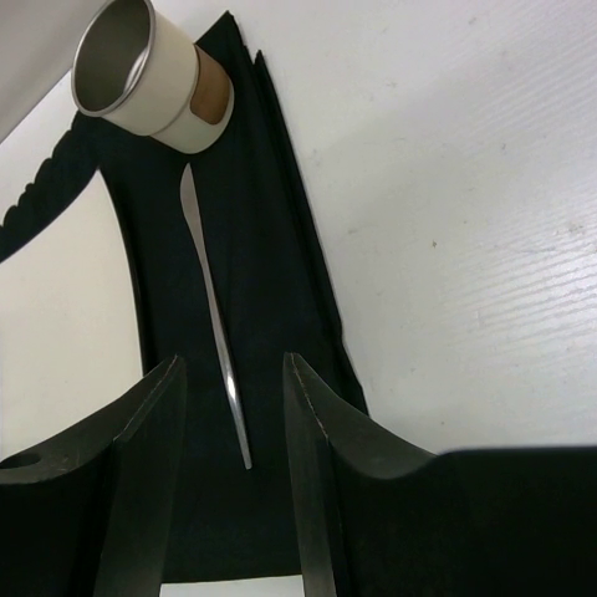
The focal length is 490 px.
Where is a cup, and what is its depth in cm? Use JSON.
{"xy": [142, 77], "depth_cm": 27.2}
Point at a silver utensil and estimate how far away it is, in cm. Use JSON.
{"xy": [189, 202], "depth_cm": 34.7}
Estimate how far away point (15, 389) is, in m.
0.449
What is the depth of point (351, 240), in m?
0.274
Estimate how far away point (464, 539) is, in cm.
3.0
